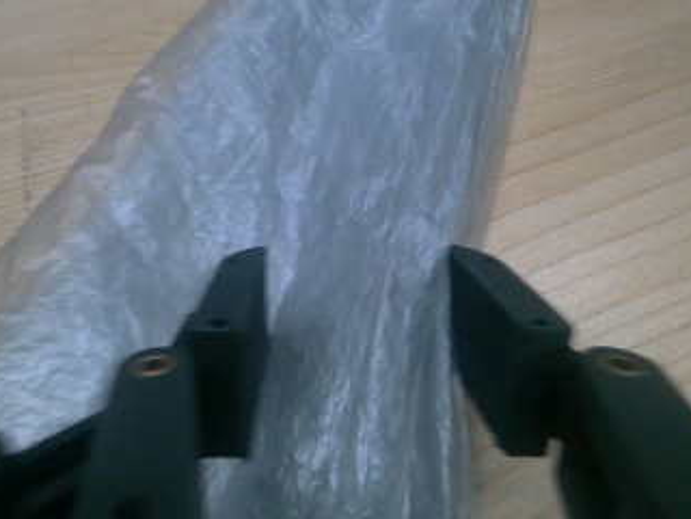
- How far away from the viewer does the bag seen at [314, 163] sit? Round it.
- 12 cm
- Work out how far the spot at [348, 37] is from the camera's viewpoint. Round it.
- 16 cm
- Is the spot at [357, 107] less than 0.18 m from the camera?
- yes
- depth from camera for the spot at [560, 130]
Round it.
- 15 cm
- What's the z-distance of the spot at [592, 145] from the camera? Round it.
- 15 cm
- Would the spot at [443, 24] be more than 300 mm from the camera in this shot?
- no
